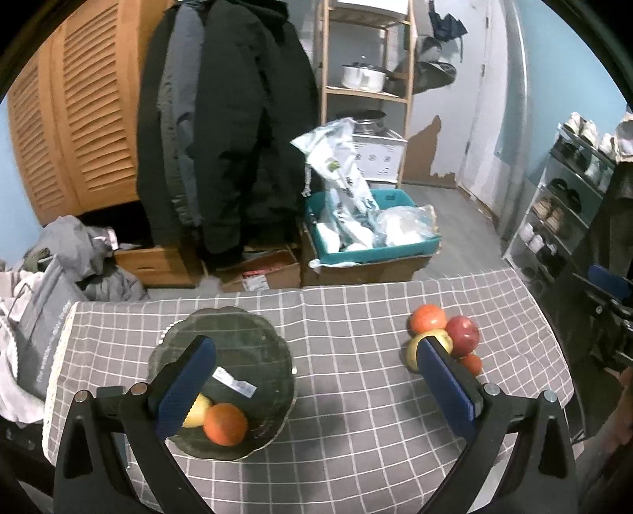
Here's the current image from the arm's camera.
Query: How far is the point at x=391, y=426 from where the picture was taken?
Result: Approx. 0.29 metres.
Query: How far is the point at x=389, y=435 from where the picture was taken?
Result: Approx. 0.28 metres.
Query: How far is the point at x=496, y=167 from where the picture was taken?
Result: Approx. 1.31 metres.
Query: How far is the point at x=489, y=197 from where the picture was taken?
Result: Approx. 1.46 metres.
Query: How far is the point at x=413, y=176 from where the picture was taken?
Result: Approx. 1.67 metres.
